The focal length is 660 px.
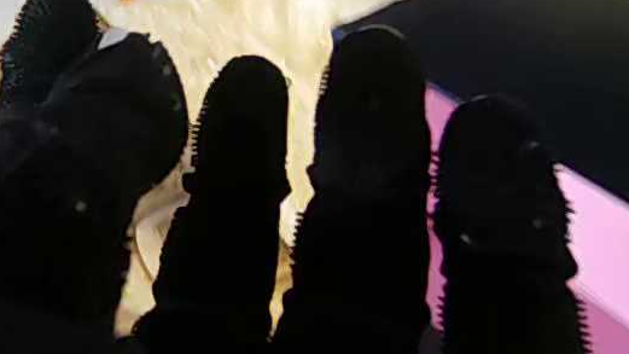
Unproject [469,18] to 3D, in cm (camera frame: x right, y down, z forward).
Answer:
(4.6, -5.0, 21.9)

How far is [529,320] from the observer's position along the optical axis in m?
0.115

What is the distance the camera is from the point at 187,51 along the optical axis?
0.568 m

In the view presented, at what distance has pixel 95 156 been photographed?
7.5 cm

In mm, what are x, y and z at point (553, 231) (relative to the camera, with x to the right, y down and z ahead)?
(36, 8, 118)

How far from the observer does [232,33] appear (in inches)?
18.55

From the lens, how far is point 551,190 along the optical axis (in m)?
0.117

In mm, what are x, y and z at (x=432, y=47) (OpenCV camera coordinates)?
(33, -39, 208)

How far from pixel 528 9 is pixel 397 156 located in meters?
0.118

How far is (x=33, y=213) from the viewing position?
66 millimetres

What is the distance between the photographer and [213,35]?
504 mm

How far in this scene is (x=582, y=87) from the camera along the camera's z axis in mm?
190

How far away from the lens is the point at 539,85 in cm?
19.1
